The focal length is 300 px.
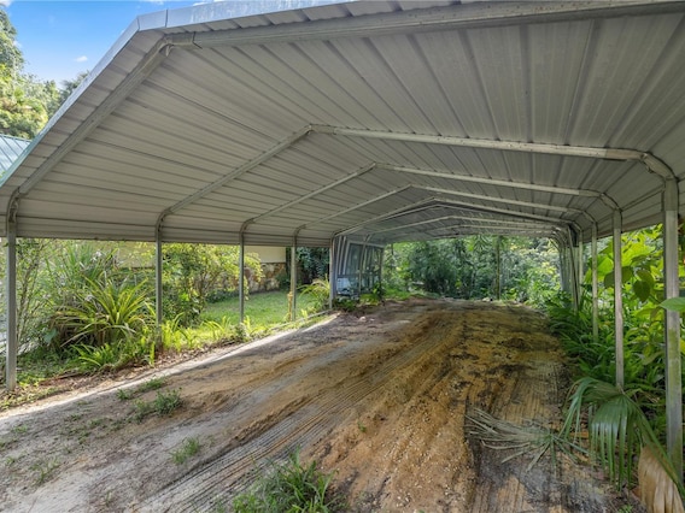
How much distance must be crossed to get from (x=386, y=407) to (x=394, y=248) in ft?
38.7

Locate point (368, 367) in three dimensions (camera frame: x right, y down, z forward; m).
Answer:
(0.36, 1.49, 4.01)

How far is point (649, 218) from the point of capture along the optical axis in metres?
2.09

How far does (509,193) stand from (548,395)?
105 inches

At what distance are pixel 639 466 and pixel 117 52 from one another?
400 centimetres

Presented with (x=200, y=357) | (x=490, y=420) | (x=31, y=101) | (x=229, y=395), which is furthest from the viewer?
(x=31, y=101)

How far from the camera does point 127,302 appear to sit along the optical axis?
4619 millimetres

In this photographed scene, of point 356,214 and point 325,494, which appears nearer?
point 325,494

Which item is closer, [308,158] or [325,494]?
[325,494]

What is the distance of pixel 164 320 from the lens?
218 inches

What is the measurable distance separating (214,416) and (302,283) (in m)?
11.5

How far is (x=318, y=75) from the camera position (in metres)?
2.02

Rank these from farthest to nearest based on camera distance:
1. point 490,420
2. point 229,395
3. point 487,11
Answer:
point 229,395 → point 490,420 → point 487,11

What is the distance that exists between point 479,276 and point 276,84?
37.6ft

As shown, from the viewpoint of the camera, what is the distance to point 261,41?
5.62 ft

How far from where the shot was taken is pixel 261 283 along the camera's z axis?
1312 centimetres

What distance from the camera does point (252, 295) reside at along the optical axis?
1231 centimetres

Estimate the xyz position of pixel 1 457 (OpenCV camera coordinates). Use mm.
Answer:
(-2582, 1530, 2438)

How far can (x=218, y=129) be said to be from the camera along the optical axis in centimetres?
279

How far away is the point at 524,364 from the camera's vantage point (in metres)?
4.09

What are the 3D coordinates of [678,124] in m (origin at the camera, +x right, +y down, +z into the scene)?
(1.59, -0.62, 1.36)

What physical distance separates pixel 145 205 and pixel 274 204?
1.83m

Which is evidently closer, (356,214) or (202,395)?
(202,395)
